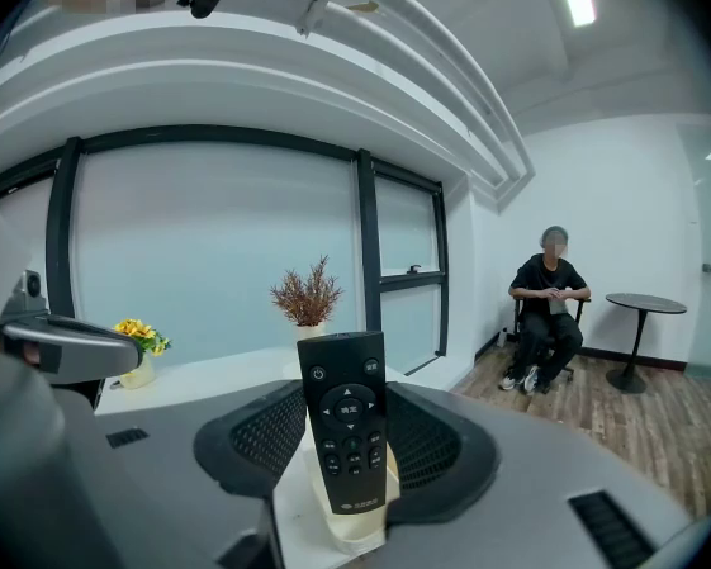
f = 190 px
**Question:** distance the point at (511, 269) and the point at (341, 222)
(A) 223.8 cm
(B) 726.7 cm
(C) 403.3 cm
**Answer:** A

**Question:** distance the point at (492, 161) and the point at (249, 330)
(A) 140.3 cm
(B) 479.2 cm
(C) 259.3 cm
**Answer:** C

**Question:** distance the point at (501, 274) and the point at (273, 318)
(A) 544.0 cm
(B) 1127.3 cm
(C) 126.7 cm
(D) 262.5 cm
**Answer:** D

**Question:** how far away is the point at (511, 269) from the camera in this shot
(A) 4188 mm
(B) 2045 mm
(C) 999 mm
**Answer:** B

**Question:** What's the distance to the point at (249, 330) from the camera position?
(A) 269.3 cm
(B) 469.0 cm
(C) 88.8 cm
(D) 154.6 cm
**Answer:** C

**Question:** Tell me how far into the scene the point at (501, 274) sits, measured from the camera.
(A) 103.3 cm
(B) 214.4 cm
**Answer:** B

